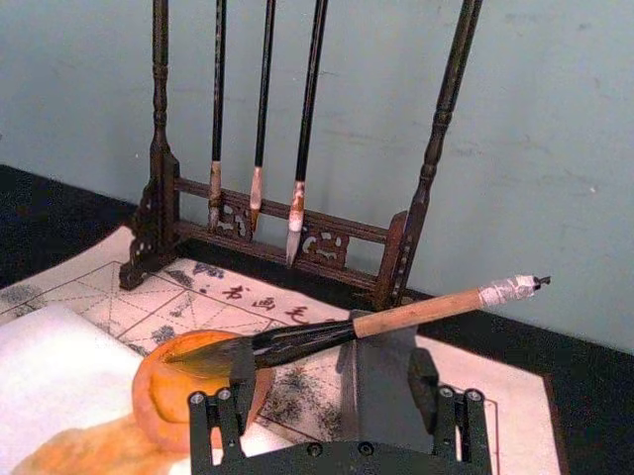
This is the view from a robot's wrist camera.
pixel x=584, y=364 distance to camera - 37.2 cm.
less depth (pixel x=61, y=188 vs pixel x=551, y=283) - Pixel x=551, y=283.
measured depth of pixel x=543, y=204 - 38.2 cm.
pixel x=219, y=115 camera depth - 32.9 cm.
